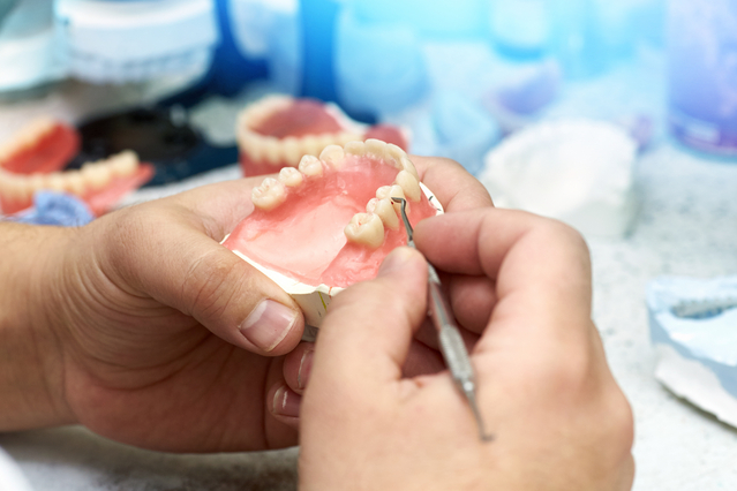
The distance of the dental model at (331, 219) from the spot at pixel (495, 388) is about 10.8 cm.
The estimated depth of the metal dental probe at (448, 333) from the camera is 26.9 cm.
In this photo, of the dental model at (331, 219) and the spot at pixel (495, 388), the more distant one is the dental model at (331, 219).
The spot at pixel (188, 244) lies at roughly 33.1 cm from the camera.
